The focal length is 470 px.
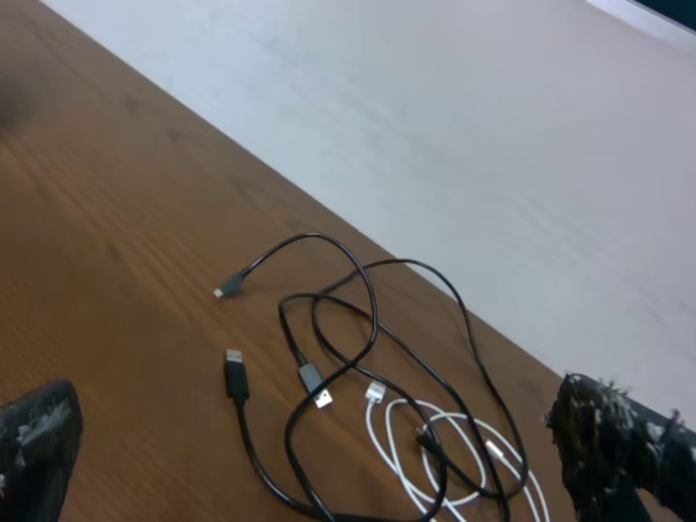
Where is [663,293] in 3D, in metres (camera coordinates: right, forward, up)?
(0.350, 0.553, -0.036)

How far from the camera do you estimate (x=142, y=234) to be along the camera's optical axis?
398 millimetres

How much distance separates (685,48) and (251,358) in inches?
20.07

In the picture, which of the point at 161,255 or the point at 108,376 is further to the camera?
the point at 161,255

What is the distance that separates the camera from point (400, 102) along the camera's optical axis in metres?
0.585

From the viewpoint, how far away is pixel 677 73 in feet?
1.623

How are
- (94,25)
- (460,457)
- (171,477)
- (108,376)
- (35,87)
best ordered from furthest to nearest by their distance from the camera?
(94,25) > (35,87) > (460,457) > (108,376) > (171,477)

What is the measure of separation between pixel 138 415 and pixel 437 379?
0.281 m

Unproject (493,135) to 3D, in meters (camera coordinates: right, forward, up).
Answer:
(0.168, 0.561, 0.146)

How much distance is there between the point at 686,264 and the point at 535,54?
0.280 m

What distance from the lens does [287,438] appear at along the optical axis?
1.007 ft

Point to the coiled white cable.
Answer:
(387,438)

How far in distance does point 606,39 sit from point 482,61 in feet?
0.398

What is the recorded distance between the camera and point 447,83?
562 mm

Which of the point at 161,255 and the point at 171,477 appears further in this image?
the point at 161,255

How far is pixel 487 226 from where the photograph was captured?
594 mm

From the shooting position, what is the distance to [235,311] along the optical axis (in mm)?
384

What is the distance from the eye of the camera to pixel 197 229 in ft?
1.472
